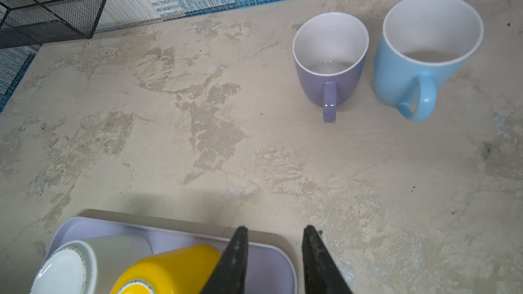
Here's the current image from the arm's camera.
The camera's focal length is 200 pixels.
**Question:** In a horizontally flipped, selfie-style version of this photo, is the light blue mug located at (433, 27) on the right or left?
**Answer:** left

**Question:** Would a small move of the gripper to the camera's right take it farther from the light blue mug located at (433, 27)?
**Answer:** no

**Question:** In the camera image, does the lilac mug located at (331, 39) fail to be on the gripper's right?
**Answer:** no

